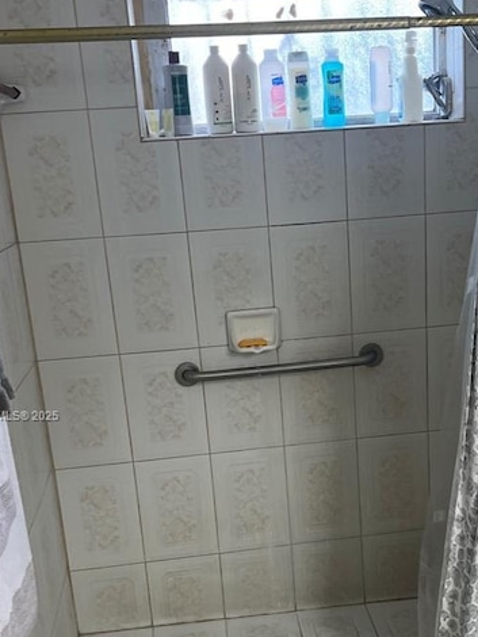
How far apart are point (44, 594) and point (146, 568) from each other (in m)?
0.51

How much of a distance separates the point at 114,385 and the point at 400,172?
3.62 ft

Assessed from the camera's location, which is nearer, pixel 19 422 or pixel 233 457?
pixel 19 422

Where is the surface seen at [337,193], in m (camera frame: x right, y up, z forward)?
(0.30, 0.38, 2.76)

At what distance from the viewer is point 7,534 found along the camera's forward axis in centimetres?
163

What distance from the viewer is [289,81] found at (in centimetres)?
270

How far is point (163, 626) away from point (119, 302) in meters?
1.10

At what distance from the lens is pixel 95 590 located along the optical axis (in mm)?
2926

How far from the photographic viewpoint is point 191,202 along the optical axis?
274 centimetres

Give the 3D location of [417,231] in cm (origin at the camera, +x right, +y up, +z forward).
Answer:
(56, 27, 279)

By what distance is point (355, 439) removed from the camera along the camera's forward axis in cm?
290

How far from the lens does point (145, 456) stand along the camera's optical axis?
9.40ft

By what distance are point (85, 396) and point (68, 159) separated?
71cm

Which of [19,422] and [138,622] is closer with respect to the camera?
[19,422]

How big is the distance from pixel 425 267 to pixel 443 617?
1191mm

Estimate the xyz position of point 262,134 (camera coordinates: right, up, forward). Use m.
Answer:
(0.07, 0.54, 2.71)

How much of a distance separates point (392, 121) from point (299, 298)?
0.60 metres

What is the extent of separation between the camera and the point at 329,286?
2807 mm

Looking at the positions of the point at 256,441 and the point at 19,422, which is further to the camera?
the point at 256,441

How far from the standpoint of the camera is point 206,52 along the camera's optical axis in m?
2.77

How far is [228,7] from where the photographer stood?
281 centimetres
